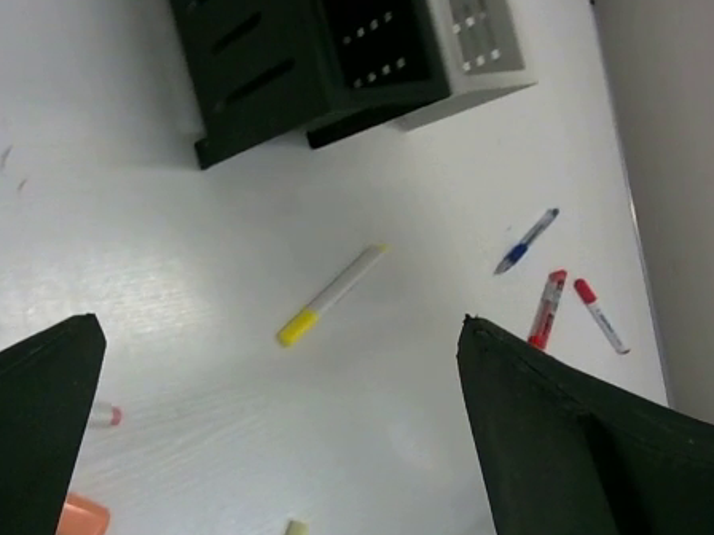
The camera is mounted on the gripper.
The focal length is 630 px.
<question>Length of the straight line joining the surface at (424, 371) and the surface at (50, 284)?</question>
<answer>312 mm</answer>
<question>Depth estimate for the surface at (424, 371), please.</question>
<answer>532 mm</answer>
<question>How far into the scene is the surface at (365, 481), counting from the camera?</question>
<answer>474 mm</answer>
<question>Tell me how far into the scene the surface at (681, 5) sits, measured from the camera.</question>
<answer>851 mm</answer>
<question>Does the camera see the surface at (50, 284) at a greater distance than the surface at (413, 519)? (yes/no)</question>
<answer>No</answer>
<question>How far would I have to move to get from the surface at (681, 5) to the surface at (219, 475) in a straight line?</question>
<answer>840 mm</answer>
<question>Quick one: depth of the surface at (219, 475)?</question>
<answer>391 mm</answer>
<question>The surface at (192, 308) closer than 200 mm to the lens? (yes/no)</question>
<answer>No</answer>
